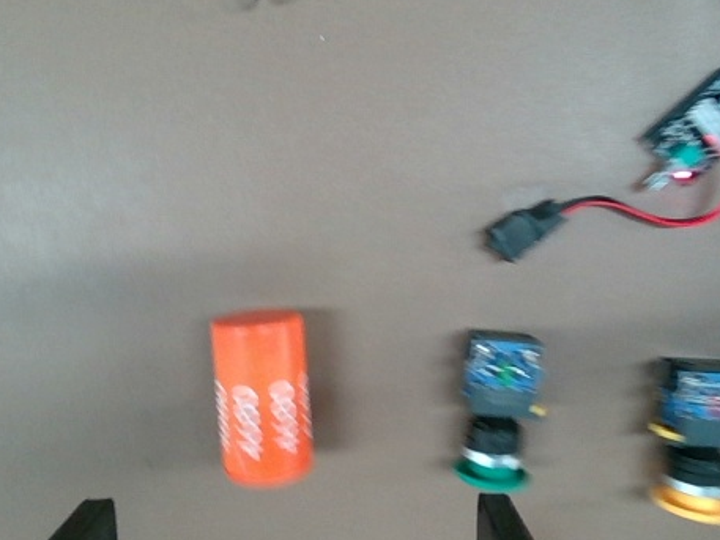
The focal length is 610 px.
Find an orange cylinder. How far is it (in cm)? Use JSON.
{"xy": [259, 347], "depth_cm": 29.5}
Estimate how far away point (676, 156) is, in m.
0.301
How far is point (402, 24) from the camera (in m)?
0.307
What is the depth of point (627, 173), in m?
0.311
